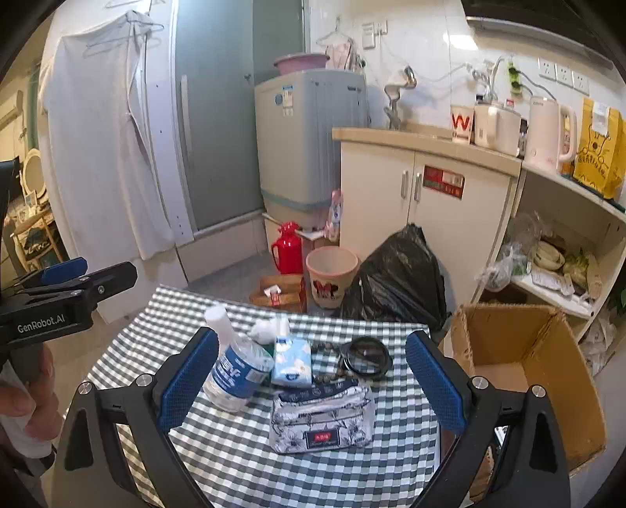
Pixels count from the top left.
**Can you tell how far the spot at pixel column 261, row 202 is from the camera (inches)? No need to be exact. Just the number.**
58

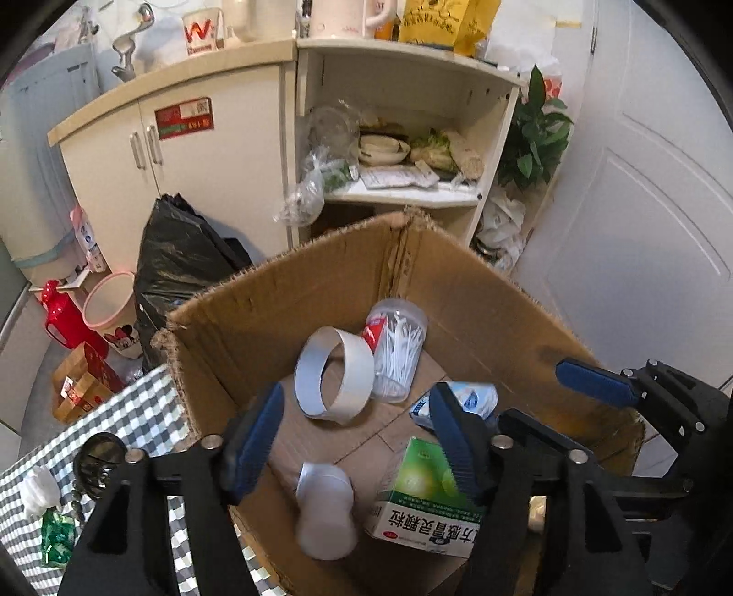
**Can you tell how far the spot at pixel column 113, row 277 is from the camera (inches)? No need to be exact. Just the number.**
27

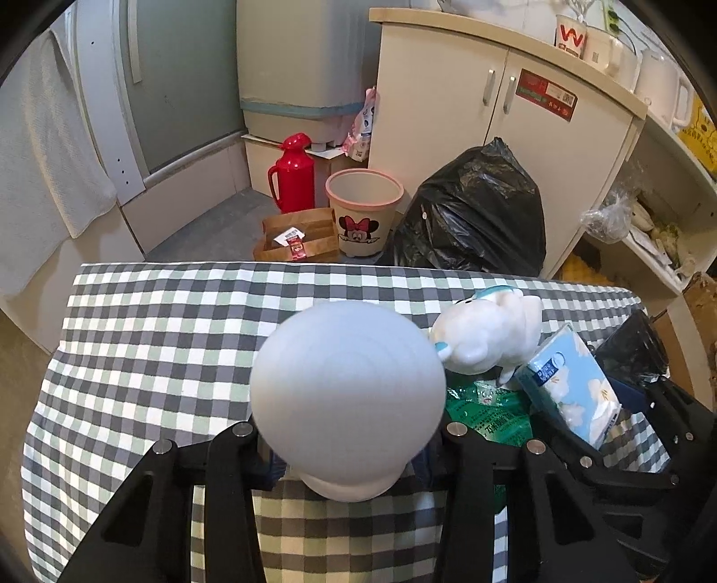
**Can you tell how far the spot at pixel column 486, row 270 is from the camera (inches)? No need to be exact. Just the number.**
24

